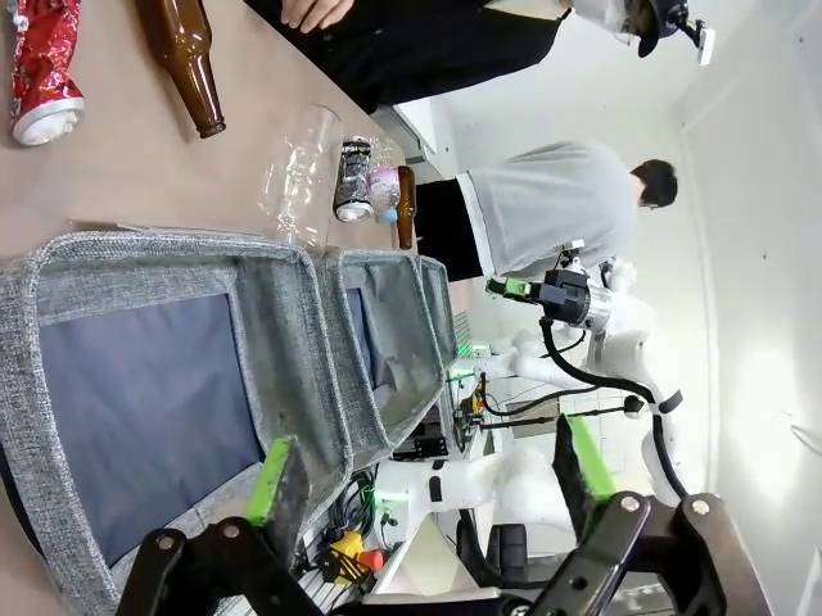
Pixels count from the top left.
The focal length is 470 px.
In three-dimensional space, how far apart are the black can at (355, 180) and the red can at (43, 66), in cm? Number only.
53

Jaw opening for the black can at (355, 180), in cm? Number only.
5

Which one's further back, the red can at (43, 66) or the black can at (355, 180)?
black can

